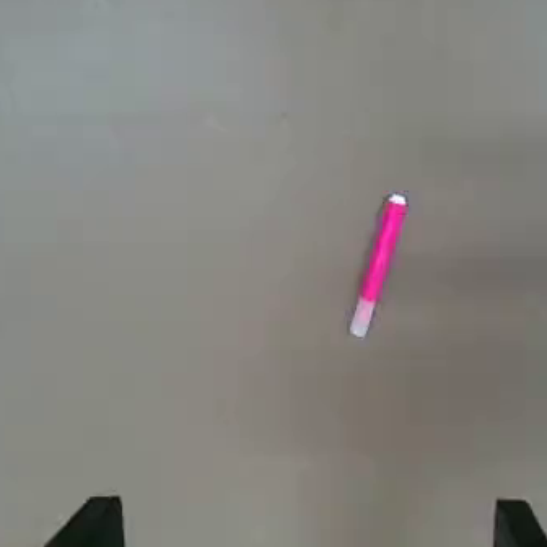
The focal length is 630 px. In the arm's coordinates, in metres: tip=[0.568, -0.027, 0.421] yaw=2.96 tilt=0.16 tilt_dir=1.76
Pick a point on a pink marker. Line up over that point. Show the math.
Pink marker: at (380, 262)
Going straight down, the gripper lands at: (316, 230)
Gap right in the picture ~ 0.056 m
Gap up in the picture ~ -0.028 m
Picture right, in the arm's axes = (cos(yaw), sin(yaw)) = (cos(2.96), sin(2.96)) = (-0.984, 0.181)
Picture up, in the arm's axes = (-sin(yaw), cos(yaw)) = (-0.181, -0.984)
Move = gap right * picture right + gap up * picture up = 0.056 * (-0.984, 0.181) + (-0.028) * (-0.181, -0.984) = (-0.050, 0.038) m
Goal = tip + move = (0.568, -0.027) + (-0.050, 0.038) = (0.518, 0.011) m
Distance to move = sqrt((-0.050)**2 + 0.038**2) = 0.063 m
Already lined up (within 0.02 m)? 0.063 >= 0.02, so no
